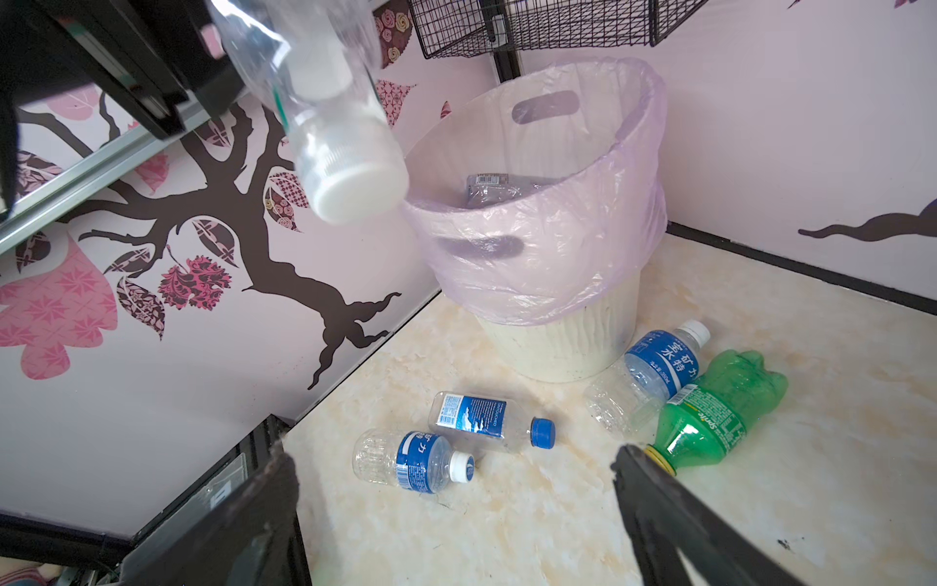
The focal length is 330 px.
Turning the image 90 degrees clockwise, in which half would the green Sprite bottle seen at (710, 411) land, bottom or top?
Bottom
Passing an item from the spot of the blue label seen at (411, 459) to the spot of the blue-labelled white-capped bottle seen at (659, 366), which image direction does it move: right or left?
Right
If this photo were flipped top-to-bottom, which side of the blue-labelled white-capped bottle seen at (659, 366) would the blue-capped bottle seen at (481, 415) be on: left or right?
Left
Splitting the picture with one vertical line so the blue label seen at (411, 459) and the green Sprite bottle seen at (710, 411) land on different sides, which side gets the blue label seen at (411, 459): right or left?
Left
